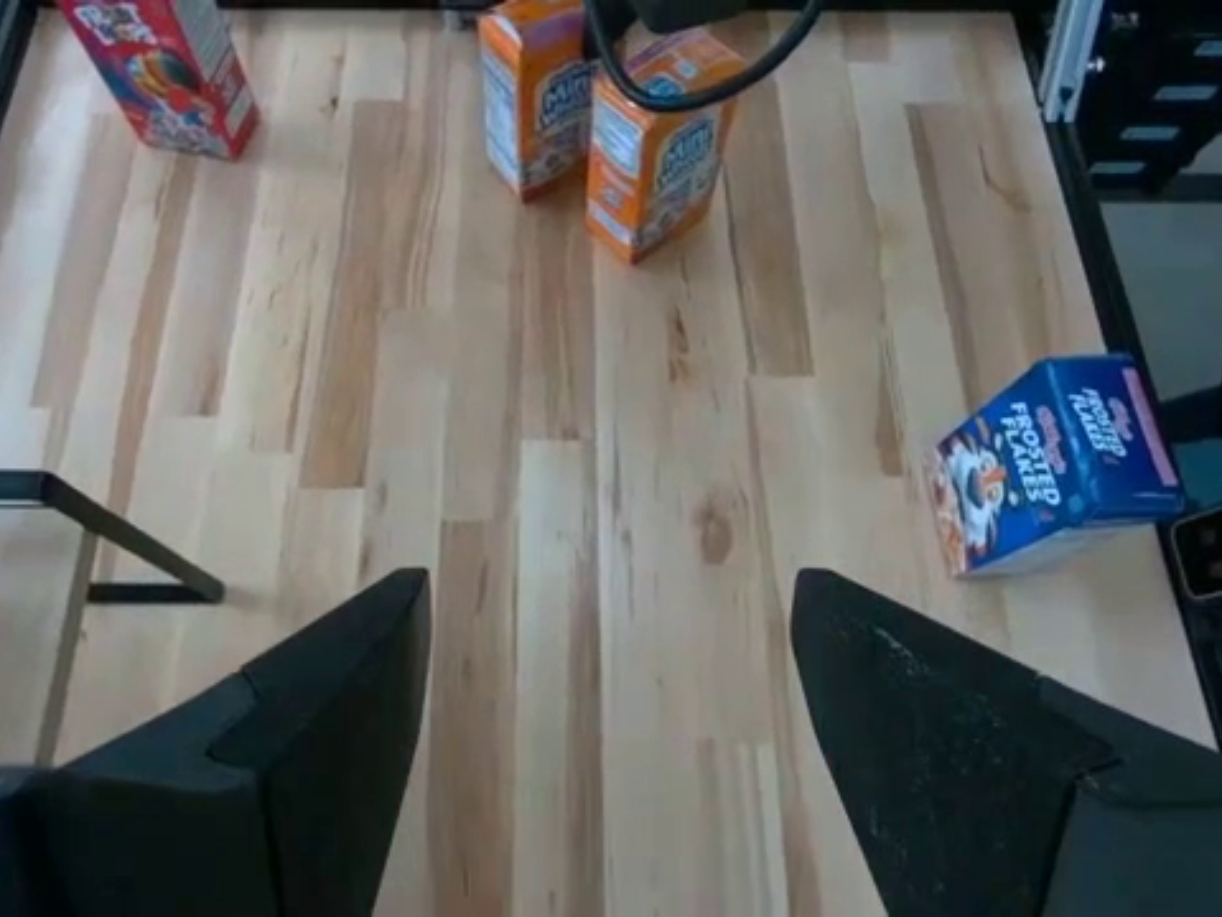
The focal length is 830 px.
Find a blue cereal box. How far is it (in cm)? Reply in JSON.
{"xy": [1055, 472], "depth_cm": 36.3}
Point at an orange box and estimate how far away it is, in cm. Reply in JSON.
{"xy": [658, 151], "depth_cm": 44.2}
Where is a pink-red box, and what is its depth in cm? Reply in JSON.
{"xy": [161, 49], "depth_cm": 48.2}
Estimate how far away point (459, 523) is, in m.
0.465
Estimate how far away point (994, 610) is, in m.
0.448
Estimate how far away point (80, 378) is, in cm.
49.6
